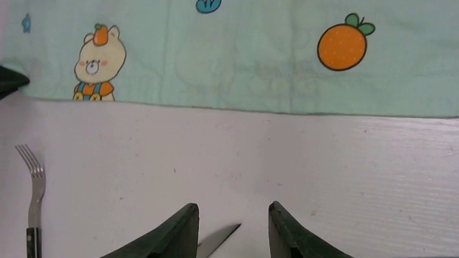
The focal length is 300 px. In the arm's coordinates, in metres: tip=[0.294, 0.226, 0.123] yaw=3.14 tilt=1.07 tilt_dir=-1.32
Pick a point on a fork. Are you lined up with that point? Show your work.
Fork: at (36, 190)
Spot straight below the gripper: (288, 210)
Error right in the picture ~ -0.315 m
Error up in the picture ~ 0.029 m
Picture right, in the arm's axes = (cos(yaw), sin(yaw)) = (cos(3.14), sin(3.14)) = (-1.000, 0.002)
Picture up, in the arm's axes = (-sin(yaw), cos(yaw)) = (-0.002, -1.000)
Move = error right * picture right + error up * picture up = -0.315 * (-1.000, 0.002) + 0.029 * (-0.002, -1.000) = (0.315, -0.030) m
New position = tip + move = (0.294, 0.226) + (0.315, -0.030) = (0.609, 0.196) m
Length of the move = sqrt(0.315**2 + (-0.030)**2) = 0.316 m
Lined up (within 0.02 m)? 0.316 >= 0.02, so no
